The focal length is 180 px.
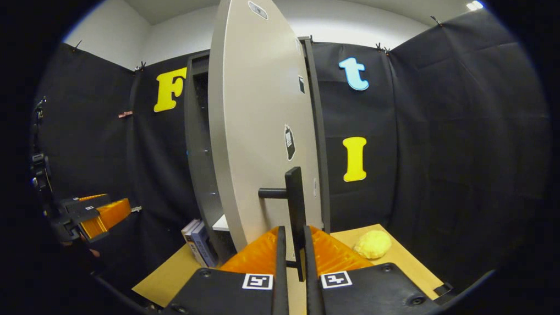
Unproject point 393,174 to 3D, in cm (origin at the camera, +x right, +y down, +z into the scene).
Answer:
(83.2, 15.7, 110.3)

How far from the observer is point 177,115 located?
0.762 meters

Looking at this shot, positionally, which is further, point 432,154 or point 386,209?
point 386,209

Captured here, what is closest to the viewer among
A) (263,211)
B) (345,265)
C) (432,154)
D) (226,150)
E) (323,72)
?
(345,265)

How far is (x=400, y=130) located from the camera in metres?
0.994

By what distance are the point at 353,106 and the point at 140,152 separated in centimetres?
129.7

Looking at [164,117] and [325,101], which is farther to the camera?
[325,101]

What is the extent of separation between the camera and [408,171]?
0.945 m

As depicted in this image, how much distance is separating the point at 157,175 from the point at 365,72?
1.471 m

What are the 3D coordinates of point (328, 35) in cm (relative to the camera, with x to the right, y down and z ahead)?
(34.4, -100.7, 95.2)

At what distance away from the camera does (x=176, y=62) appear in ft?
2.468

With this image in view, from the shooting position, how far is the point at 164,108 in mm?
743

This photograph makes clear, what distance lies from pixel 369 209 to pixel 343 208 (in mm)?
231

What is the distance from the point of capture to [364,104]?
1.032 m

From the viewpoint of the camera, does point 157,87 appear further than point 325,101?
No

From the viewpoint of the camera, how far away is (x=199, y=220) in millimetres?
608

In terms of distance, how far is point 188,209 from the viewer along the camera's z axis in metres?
0.784

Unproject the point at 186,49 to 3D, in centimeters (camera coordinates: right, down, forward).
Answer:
(-61.9, -76.6, 79.9)

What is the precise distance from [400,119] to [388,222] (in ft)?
3.122

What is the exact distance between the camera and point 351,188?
1.119 metres

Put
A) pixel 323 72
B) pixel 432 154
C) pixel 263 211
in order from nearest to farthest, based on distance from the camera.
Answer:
pixel 263 211, pixel 432 154, pixel 323 72

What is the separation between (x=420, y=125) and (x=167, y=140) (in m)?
1.412

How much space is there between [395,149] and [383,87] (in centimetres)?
52.4
